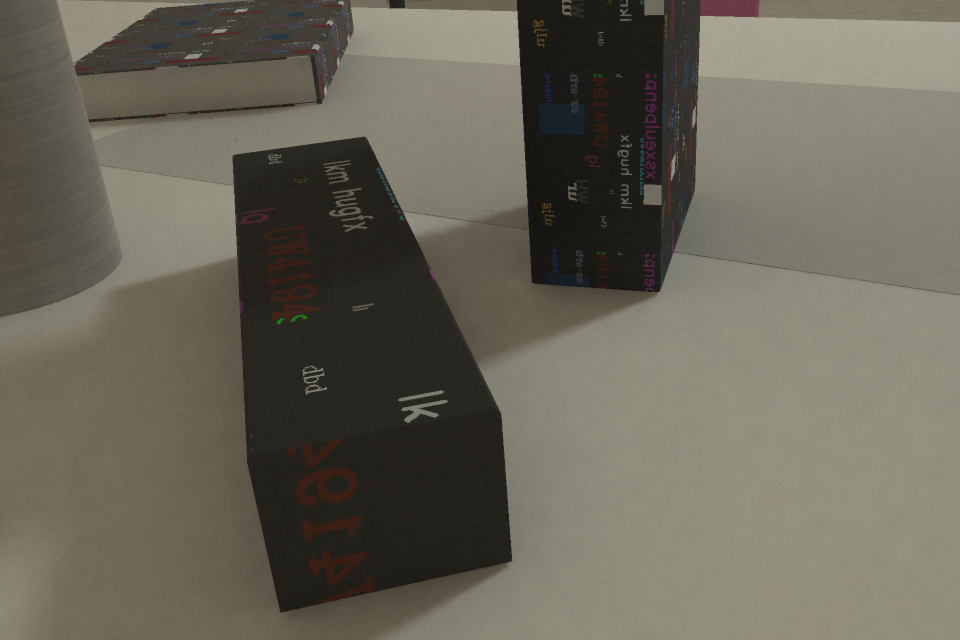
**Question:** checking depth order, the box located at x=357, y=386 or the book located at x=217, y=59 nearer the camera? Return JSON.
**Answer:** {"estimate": "box"}

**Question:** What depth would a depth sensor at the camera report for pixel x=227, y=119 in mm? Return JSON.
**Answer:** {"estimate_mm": 509}

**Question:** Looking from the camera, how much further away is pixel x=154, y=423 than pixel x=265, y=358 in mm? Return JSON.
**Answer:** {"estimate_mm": 49}

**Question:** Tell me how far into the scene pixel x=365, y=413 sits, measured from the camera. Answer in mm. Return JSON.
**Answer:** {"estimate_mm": 181}

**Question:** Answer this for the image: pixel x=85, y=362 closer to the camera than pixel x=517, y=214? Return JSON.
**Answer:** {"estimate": true}

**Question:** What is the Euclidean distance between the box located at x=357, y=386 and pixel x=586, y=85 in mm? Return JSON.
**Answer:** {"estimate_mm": 126}

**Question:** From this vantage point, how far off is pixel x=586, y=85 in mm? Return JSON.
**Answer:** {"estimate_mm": 273}

